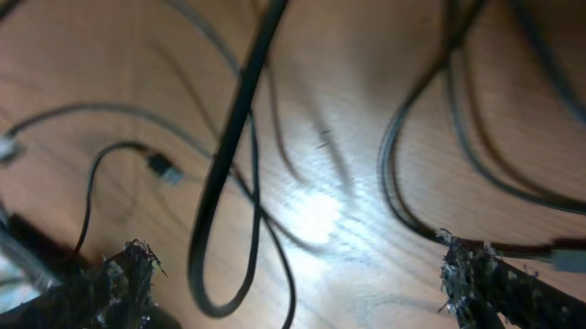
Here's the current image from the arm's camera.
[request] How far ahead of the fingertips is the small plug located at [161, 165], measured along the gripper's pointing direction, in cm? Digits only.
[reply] 16.7
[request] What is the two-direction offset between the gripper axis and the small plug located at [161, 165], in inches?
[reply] left by 4.6; down by 1.6
